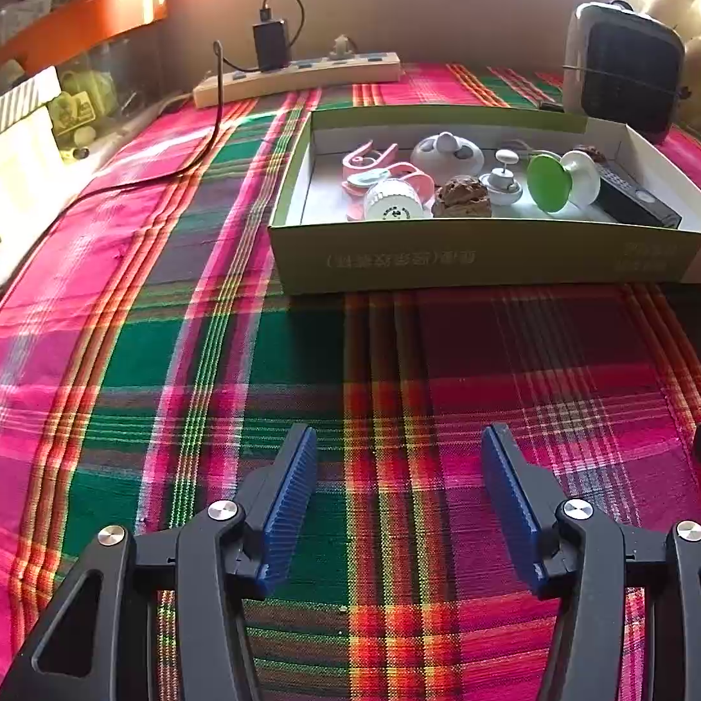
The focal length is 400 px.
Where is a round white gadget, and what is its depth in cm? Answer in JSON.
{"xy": [392, 198], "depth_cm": 16.8}
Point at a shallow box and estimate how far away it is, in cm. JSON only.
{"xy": [325, 254], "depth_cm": 14.9}
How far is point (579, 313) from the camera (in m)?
0.162
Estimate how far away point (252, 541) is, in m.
0.067
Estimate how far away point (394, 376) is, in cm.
14.3
